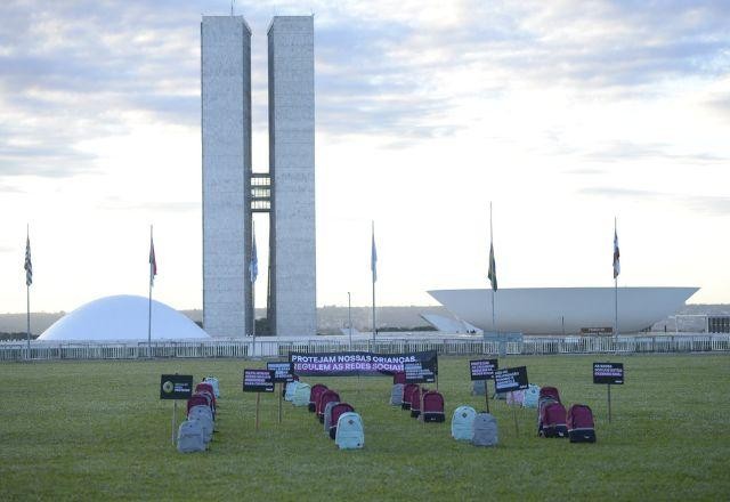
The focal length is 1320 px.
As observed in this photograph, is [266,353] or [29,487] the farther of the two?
[266,353]

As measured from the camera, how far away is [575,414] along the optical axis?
24.0 metres

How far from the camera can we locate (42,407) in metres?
33.0

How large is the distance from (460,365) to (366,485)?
36.1m

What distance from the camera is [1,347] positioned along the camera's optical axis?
6581 centimetres

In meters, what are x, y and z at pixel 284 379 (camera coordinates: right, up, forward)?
(-1.73, -2.75, 28.27)

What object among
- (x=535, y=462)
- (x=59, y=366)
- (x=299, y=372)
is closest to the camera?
(x=535, y=462)

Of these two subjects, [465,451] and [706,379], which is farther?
[706,379]

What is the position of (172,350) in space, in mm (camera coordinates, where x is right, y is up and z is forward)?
(-9572, -4971, 65625)

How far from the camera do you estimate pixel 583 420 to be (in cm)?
2392

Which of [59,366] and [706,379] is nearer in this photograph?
[706,379]

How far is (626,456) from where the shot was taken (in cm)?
2148

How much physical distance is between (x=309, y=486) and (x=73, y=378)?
30440 millimetres

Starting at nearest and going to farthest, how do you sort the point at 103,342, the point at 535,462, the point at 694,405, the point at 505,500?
the point at 505,500
the point at 535,462
the point at 694,405
the point at 103,342

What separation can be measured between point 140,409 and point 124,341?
3963 cm

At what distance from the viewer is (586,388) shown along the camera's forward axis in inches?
1501

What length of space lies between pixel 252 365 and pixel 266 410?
932 inches

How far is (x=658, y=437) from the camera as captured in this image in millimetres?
24516

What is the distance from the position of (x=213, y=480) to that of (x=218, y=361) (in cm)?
4287

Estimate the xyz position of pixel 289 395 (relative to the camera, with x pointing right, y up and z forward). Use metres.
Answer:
(-2.04, -3.89, 35.50)

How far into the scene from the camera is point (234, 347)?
65.8 m

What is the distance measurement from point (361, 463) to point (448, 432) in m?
5.18

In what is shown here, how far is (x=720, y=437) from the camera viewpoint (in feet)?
79.7
